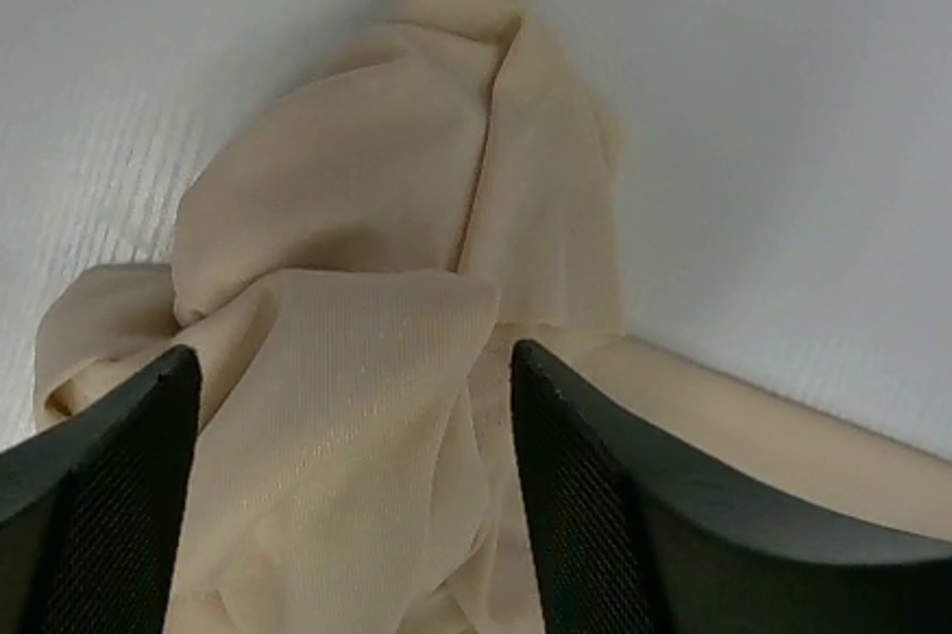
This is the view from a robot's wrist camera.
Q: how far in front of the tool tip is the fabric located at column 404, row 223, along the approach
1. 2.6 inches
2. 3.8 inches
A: 1
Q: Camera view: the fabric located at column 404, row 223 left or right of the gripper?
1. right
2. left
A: 1
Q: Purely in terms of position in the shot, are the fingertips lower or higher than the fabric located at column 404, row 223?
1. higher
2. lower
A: 2
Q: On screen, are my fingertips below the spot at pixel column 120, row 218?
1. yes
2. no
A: 1
